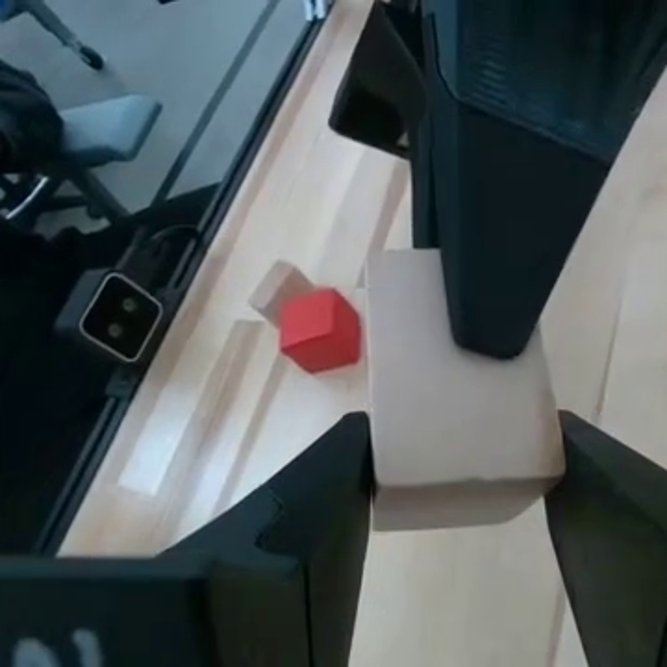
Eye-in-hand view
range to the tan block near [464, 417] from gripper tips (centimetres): 1.7
